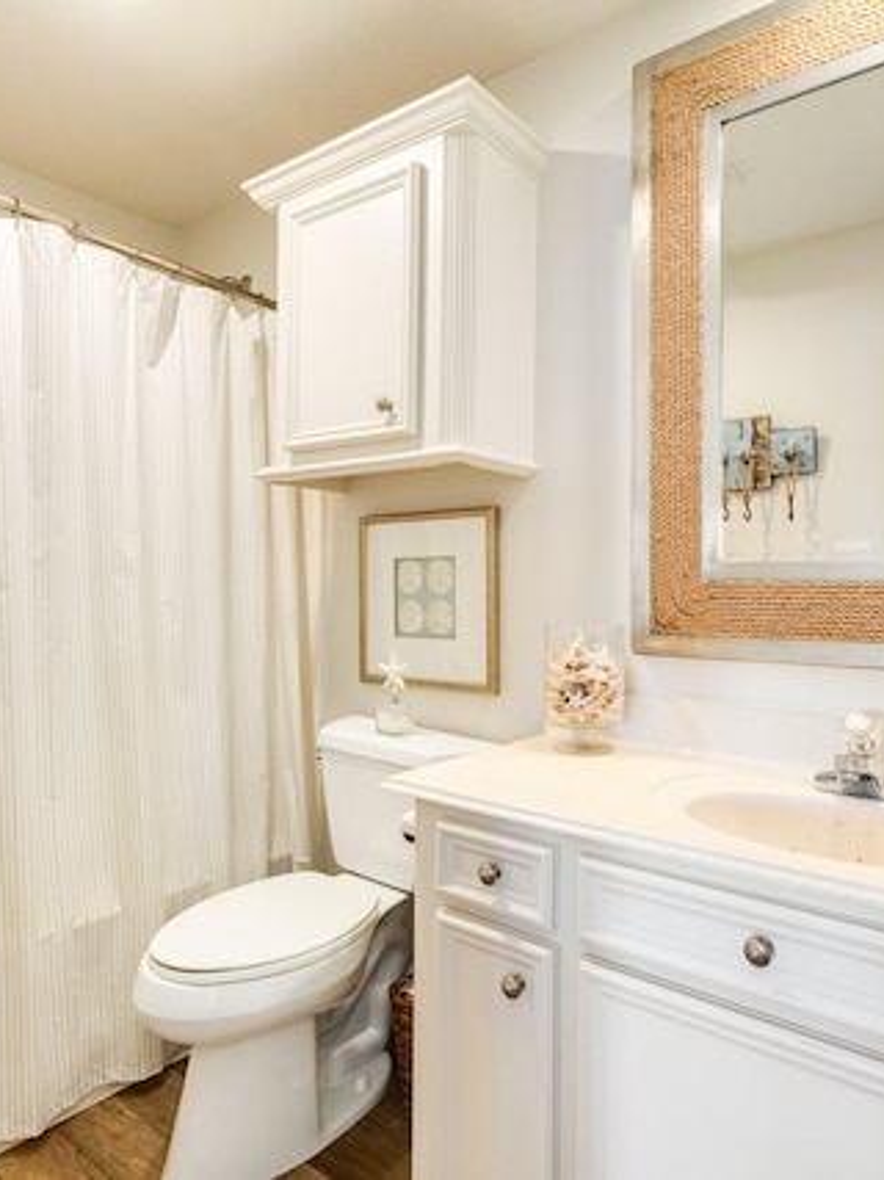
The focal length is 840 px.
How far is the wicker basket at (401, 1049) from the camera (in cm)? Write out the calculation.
Edges: (405, 975), (405, 1102)
Physical size ≈ 28.6 cm
Apparent size = 1102 − 975 = 127 px
Distance from the camera = focal length × physical size / apparent size = 840 × 28.6 / 127 = 189.2 cm
